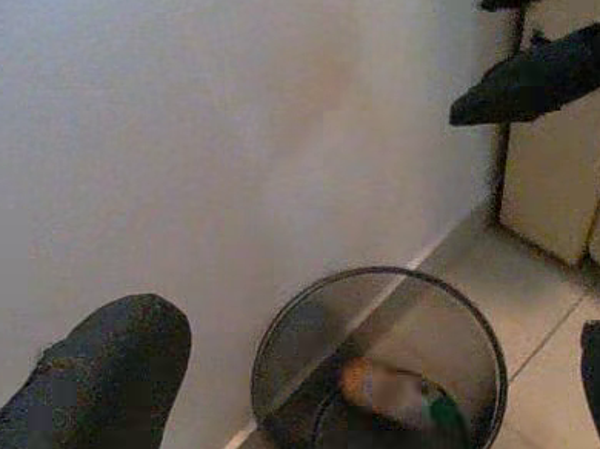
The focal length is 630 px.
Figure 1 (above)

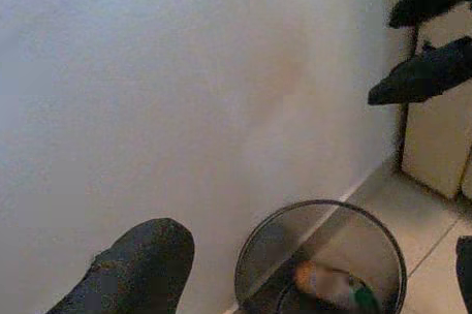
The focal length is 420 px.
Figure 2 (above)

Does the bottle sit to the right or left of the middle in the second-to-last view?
right
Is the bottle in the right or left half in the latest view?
right
